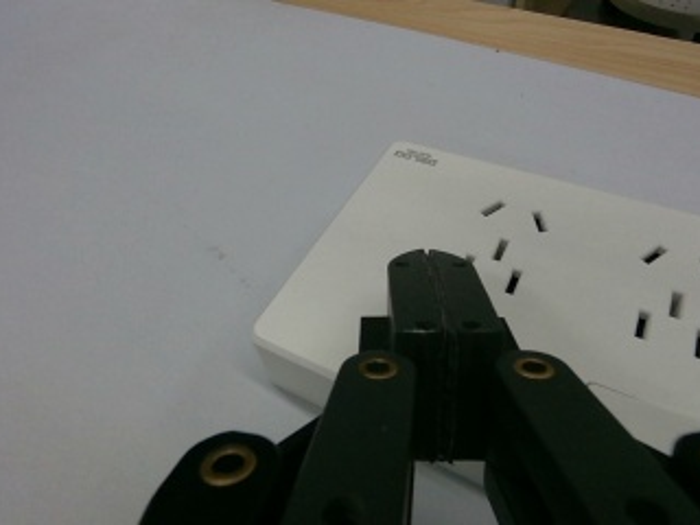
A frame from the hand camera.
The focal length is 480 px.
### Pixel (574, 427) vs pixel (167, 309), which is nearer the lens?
Pixel (574, 427)

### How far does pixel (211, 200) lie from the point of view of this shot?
19.1 centimetres

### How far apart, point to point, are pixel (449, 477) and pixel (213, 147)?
16.7 centimetres

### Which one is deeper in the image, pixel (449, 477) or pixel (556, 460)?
Pixel (449, 477)

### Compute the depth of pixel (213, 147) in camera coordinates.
21.3 centimetres

